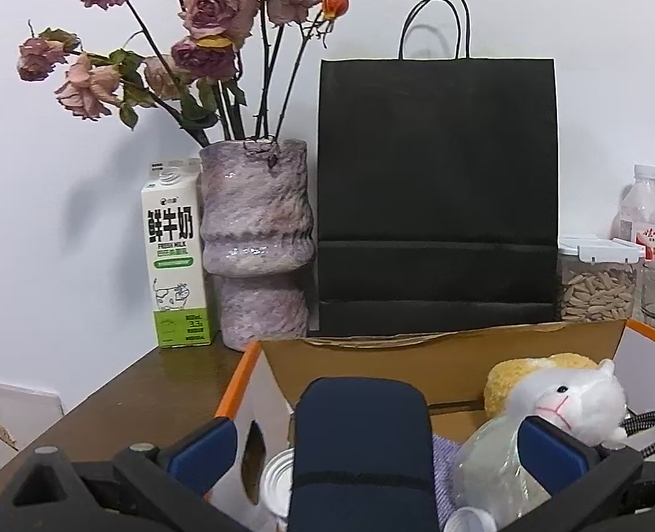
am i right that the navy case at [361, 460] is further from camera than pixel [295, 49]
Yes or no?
No.
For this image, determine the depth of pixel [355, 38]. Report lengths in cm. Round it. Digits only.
52
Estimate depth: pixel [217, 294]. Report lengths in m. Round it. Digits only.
0.55
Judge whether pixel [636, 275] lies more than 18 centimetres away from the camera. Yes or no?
Yes.
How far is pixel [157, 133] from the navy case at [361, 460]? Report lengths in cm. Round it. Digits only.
57
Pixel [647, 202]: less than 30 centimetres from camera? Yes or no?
No.
